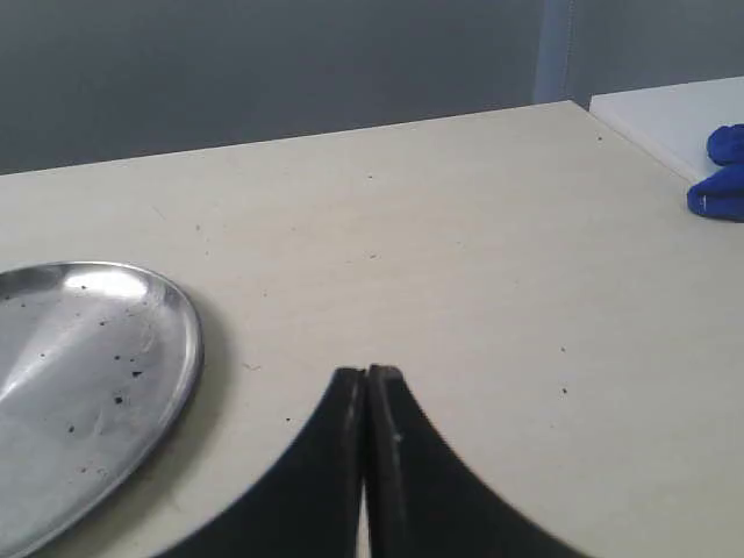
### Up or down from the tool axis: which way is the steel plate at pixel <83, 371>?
down

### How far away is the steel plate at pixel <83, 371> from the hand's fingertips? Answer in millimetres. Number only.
315

